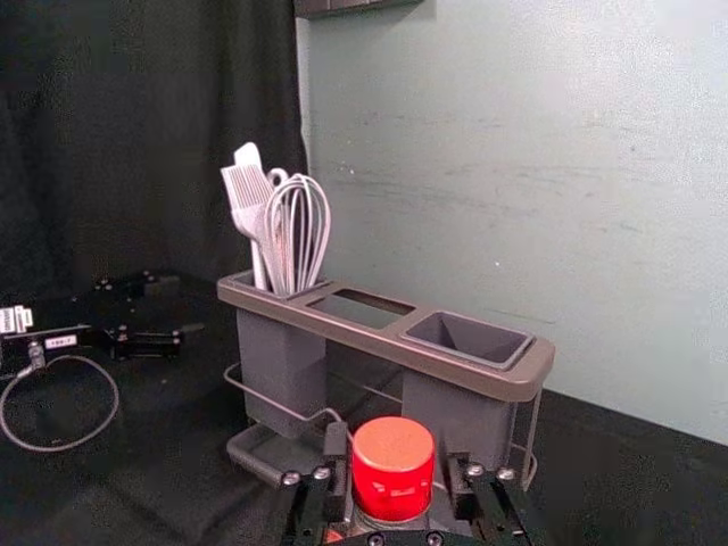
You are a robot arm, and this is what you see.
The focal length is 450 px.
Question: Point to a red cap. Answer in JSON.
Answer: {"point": [393, 461]}

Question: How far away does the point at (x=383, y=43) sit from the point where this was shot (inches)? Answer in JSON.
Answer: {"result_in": 31.3}

